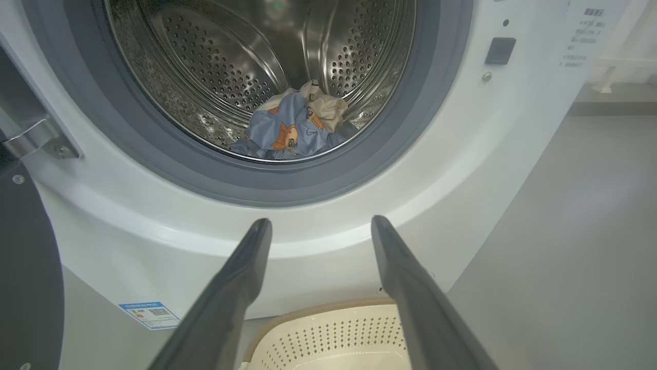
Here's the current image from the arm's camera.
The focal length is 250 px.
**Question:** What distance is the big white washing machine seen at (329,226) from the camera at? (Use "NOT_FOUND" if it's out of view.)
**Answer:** about 12.7 inches

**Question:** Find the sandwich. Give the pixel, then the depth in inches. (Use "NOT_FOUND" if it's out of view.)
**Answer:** NOT_FOUND

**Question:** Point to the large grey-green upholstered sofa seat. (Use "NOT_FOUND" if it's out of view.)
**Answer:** NOT_FOUND

